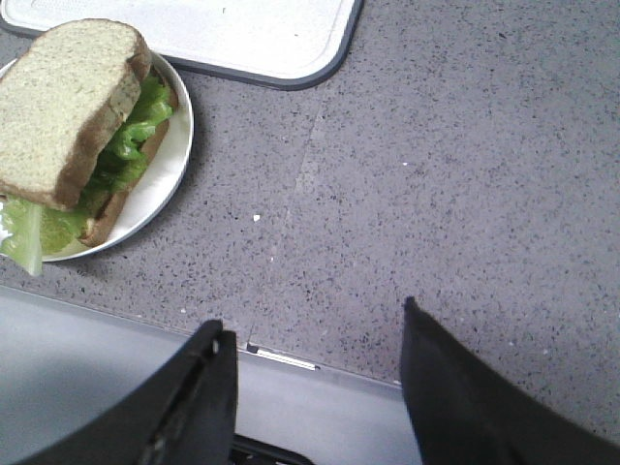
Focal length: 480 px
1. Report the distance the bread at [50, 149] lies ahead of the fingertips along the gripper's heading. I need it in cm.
18.2 centimetres.
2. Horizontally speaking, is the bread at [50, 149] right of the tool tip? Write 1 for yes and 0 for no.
0
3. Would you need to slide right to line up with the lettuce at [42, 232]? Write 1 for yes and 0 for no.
0
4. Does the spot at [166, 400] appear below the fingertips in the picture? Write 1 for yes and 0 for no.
1.
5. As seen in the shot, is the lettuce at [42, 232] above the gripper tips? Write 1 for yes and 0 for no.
1.
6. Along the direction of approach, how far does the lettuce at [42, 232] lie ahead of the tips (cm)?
17.8 centimetres.
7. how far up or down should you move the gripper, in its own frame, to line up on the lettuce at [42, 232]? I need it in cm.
4.0 centimetres down.
